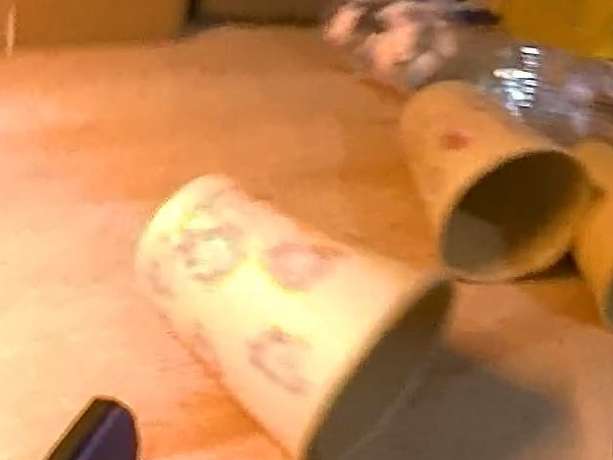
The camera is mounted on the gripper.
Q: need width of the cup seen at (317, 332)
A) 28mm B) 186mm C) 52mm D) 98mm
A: C)
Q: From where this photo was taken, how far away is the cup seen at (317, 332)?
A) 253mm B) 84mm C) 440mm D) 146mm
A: D)
